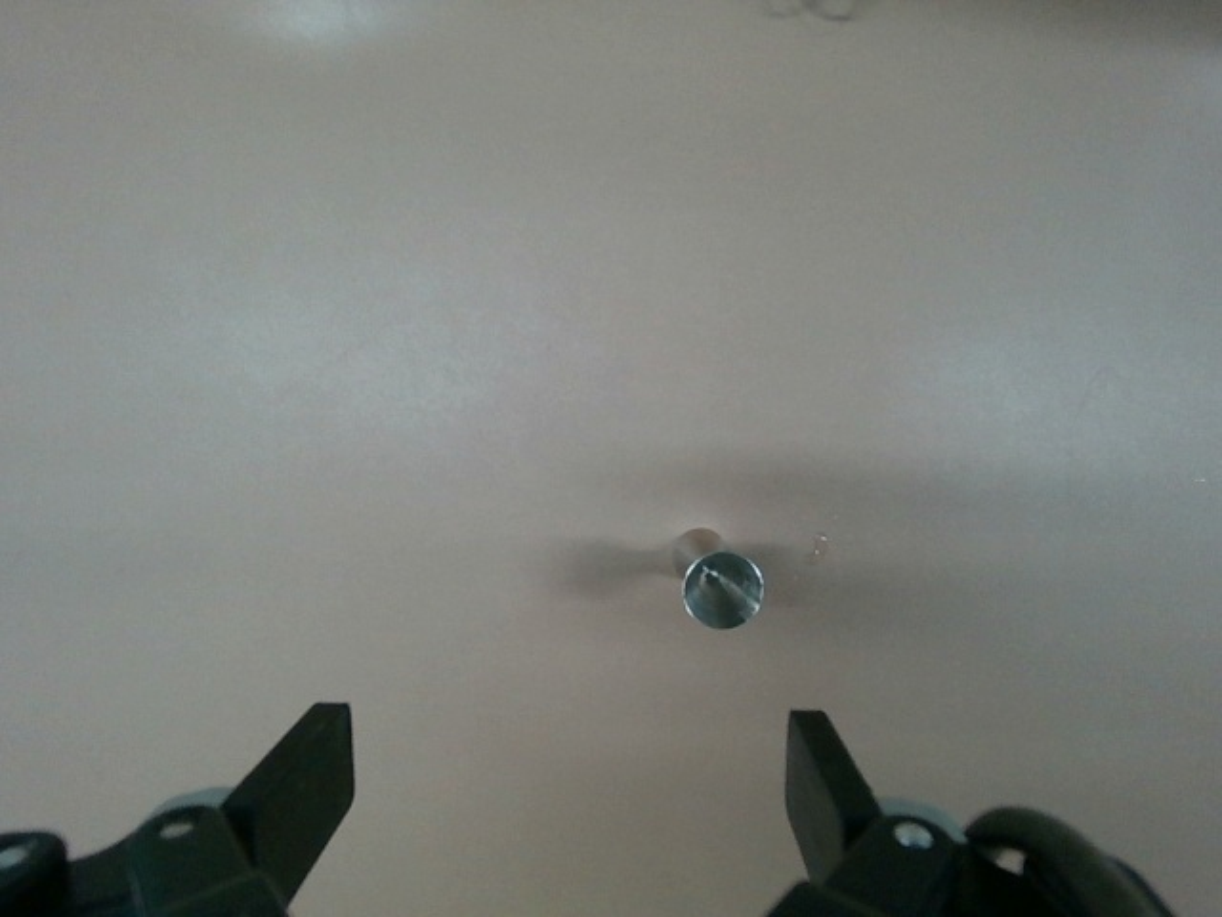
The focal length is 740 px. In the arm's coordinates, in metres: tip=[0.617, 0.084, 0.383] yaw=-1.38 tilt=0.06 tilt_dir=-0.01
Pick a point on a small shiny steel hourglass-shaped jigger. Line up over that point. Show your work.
Small shiny steel hourglass-shaped jigger: at (722, 583)
Where the gripper would land: (598, 535)
Offset right in the picture: about 0.075 m
Offset up in the picture: about -0.018 m
Picture right, in the arm's axes = (cos(yaw), sin(yaw)) = (cos(-1.38), sin(-1.38)) = (0.190, -0.982)
Picture up, in the arm's axes = (-sin(yaw), cos(yaw)) = (0.982, 0.190)
Move = offset right * picture right + offset up * picture up = 0.075 * (0.190, -0.982) + (-0.018) * (0.982, 0.190) = (-0.003, -0.077) m
Target = tip + move = (0.617, 0.084) + (-0.003, -0.077) = (0.614, 0.007) m
Distance to move = sqrt((-0.003)^2 + (-0.077)^2) = 0.077 m
Lined up to begin with (within 0.02 m)? 0.077 >= 0.02, so no
